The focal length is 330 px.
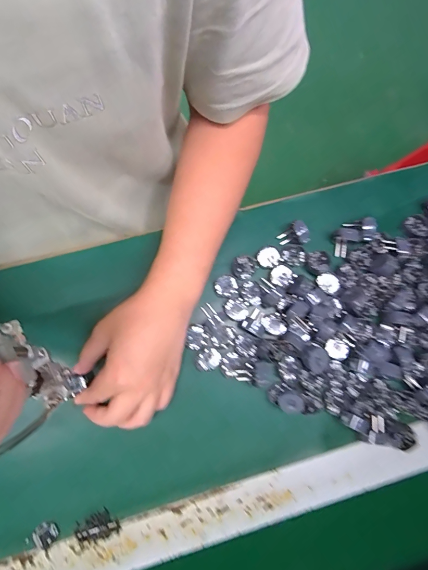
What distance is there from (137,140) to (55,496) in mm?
371

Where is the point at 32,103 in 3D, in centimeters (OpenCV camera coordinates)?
(-11.8, -11.7, 21.1)

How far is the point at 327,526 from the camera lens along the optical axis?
0.475m

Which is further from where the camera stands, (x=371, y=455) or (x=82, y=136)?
(x=371, y=455)

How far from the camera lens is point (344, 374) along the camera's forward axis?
1.205ft

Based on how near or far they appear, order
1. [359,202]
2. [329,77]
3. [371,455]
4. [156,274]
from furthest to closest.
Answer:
[329,77] > [359,202] > [371,455] > [156,274]

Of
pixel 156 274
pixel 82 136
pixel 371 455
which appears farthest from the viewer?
pixel 371 455

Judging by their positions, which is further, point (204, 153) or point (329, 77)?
point (329, 77)

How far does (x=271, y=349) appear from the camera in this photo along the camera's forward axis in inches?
14.31

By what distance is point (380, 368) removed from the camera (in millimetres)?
362

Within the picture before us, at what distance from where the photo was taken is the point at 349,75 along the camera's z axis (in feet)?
4.435

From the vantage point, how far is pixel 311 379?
367 millimetres

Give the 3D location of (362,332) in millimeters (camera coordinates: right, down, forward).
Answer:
(171, 55, 377)

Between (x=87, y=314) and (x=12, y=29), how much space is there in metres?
0.246

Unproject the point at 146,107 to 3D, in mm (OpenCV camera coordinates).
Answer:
(-53, -140, 258)

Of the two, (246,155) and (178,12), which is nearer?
(178,12)

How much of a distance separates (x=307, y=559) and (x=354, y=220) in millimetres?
459

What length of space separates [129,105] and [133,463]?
0.348 metres

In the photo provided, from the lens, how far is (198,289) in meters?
0.337

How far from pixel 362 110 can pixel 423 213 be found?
3.858ft

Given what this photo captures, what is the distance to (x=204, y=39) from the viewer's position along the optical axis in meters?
0.248

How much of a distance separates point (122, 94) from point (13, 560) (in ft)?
1.460

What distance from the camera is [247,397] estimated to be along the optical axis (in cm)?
36.2
